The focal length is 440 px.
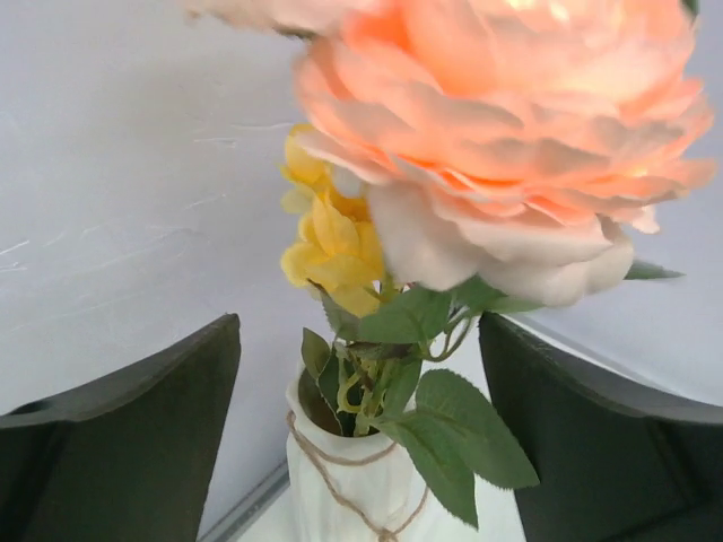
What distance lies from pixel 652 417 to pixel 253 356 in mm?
336

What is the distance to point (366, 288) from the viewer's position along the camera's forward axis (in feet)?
0.59

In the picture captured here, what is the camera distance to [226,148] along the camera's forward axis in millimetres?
265

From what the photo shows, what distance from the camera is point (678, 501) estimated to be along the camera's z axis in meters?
0.06

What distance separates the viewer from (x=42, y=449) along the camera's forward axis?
0.06m

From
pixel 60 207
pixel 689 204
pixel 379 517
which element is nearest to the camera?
pixel 60 207

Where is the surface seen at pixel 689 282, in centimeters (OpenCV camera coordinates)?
(35.1, 0.9, 47.3)

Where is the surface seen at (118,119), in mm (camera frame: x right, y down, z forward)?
(-119, -75, 211)

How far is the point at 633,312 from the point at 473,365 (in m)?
0.20

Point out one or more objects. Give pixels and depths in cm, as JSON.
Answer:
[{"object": "cream vase", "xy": [351, 487], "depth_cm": 23.7}]

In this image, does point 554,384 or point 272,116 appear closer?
point 554,384

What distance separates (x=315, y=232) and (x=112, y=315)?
5.84 inches

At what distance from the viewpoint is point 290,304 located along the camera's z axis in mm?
378

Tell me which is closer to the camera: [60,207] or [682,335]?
[60,207]

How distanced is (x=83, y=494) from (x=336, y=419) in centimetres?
17.1

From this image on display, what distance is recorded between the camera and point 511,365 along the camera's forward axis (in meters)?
0.12

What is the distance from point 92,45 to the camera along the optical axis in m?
0.19

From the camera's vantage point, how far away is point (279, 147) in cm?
29.6
